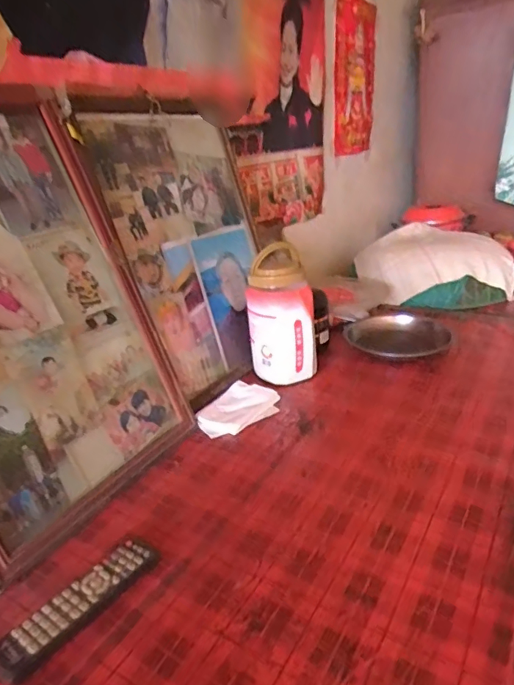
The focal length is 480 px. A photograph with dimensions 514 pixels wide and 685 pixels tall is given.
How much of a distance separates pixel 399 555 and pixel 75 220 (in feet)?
2.11

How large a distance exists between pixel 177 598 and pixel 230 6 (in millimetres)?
1151

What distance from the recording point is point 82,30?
795 millimetres

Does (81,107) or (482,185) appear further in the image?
(482,185)

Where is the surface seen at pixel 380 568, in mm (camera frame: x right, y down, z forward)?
(138, 253, 540)

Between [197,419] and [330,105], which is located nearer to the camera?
[197,419]

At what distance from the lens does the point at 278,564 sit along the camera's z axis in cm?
56.0

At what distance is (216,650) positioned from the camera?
46.7cm

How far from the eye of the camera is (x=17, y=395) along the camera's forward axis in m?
0.61

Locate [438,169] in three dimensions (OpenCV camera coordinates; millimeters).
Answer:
(823, -786, 2201)

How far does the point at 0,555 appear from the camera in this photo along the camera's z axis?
0.56 metres

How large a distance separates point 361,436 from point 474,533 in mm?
247

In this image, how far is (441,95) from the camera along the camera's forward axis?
2.09 m

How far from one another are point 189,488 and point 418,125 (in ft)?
6.89

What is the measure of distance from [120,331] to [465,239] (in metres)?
1.11

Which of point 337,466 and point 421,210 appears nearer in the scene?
point 337,466

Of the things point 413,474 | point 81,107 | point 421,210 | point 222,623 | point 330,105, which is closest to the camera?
point 222,623

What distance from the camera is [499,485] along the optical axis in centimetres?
64.4

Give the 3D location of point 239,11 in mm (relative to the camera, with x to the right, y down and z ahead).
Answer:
(-41, -747, 1091)

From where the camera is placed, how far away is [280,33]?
1236mm

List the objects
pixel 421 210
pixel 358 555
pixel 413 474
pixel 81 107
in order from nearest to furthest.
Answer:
pixel 358 555, pixel 413 474, pixel 81 107, pixel 421 210

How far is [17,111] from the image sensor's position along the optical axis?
0.69 m

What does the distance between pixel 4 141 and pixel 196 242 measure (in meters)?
0.38
